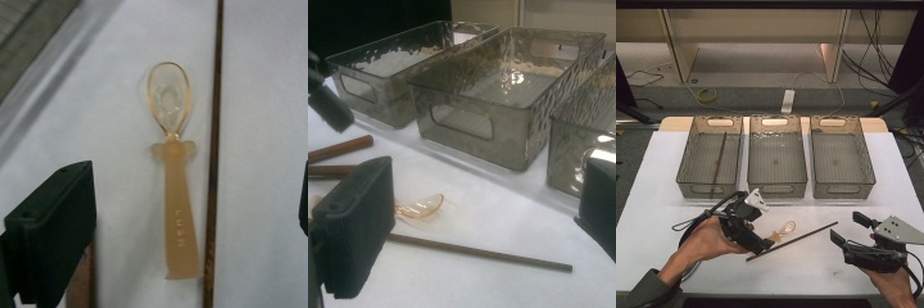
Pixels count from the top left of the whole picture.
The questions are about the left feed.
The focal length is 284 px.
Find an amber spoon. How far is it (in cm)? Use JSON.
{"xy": [174, 171], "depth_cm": 16.8}
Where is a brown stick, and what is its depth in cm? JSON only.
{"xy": [213, 157], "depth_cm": 18.3}
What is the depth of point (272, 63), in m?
0.21
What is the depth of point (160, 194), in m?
0.17
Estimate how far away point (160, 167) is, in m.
0.18
